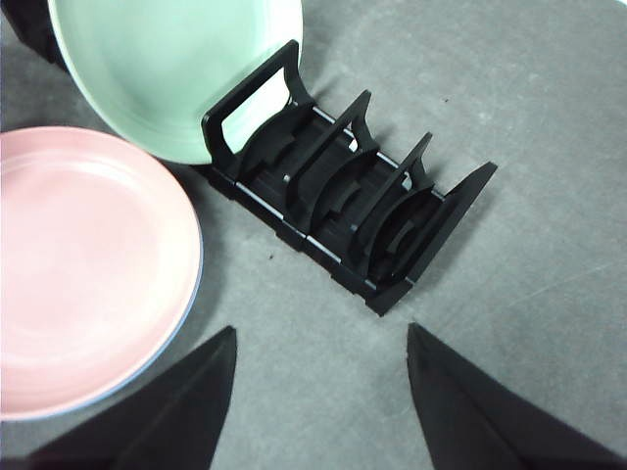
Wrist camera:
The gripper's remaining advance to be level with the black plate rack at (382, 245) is 21.6 centimetres.
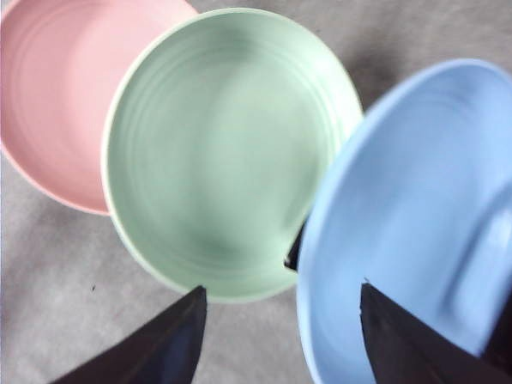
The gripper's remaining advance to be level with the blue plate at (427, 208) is 11.3 centimetres.
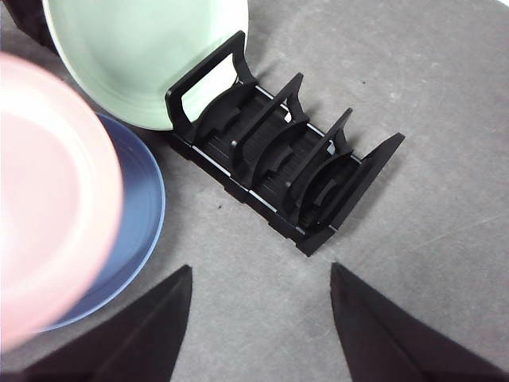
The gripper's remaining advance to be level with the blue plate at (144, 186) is 20.1 centimetres.
